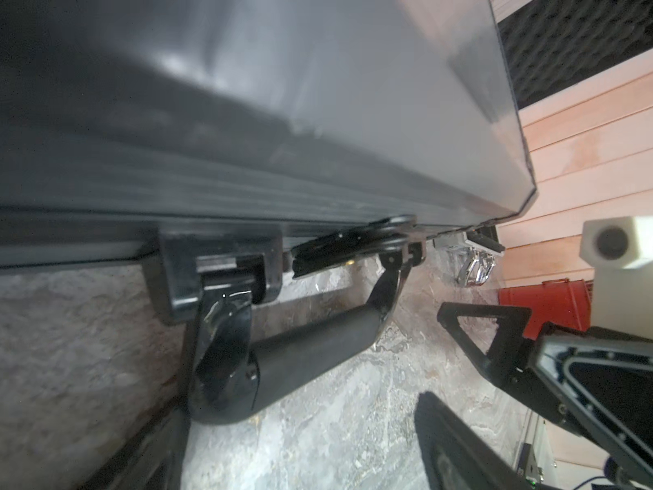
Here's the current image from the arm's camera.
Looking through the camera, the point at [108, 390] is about 7.8 cm away.
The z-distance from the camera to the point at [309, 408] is 13.8 cm.
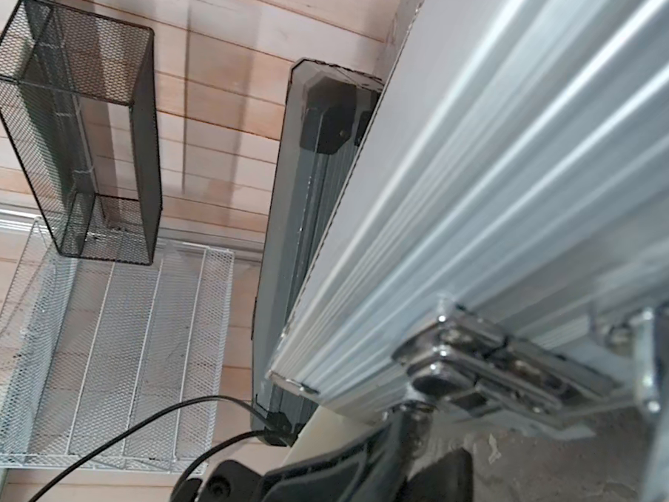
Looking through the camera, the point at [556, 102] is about 5.3 cm away.
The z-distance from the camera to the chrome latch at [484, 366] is 8.6 cm.
